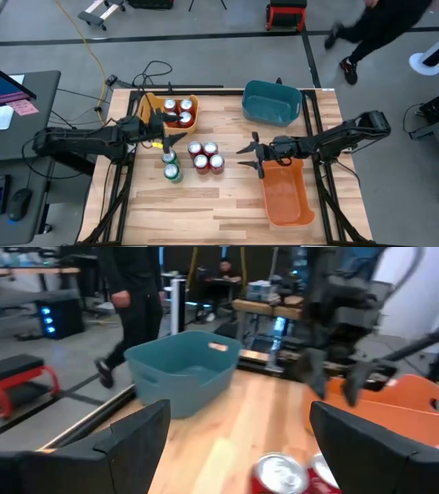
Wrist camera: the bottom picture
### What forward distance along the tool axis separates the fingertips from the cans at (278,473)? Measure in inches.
3.8 in

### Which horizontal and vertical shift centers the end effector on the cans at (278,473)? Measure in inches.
Right by 2.1 in, then down by 5.2 in

